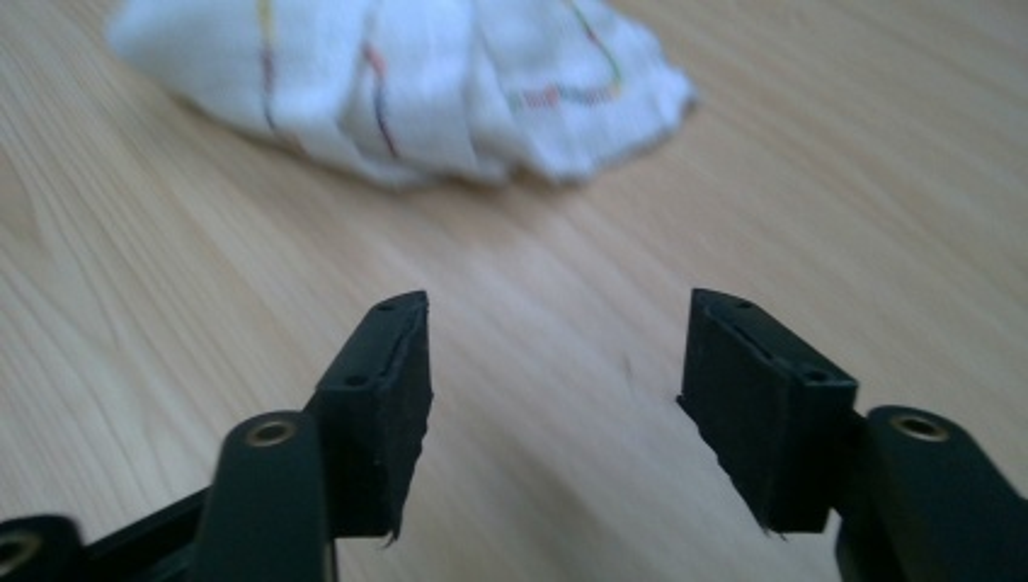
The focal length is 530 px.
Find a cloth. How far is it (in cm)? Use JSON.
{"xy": [415, 90], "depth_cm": 16.3}
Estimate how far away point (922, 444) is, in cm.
6.2
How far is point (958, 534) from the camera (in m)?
0.05
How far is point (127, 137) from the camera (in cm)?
18.3
